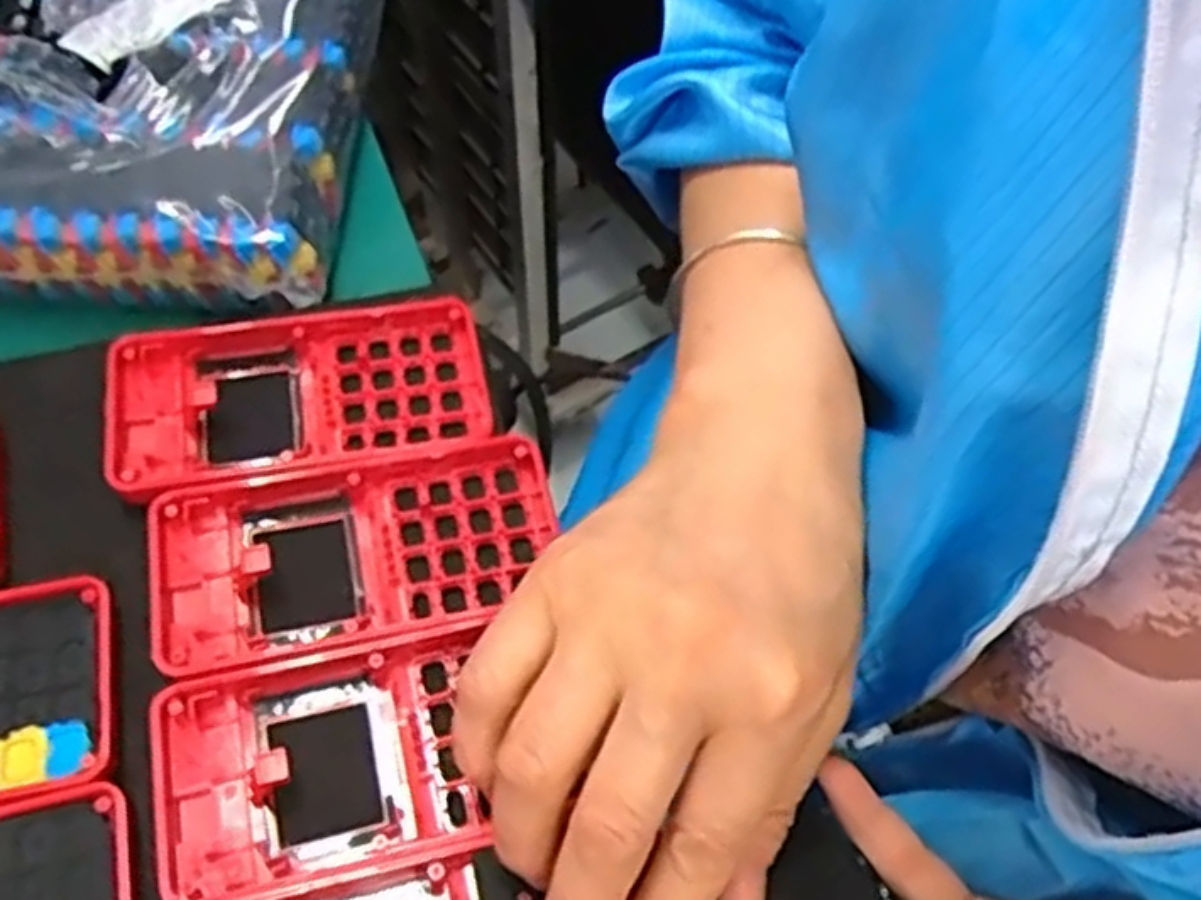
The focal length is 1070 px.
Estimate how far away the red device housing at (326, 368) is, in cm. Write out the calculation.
Opposite edges: (103, 425), (481, 353)
Physical size ≈ 13.0 cm
Size in pixels = √((481 - 103)² + (425 - 353)²) = 385 px
Distance = focal length × physical size / size in pixels = 1070 × 13.0 / 385 = 36.1 cm
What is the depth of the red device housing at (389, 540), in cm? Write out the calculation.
Opposite edges: (149, 592), (557, 522)
Physical size ≈ 12.9 cm
Size in pixels = √((557 - 149)² + (592 - 522)²) = 414 px
Distance = focal length × physical size / size in pixels = 1070 × 12.9 / 414 = 33.3 cm
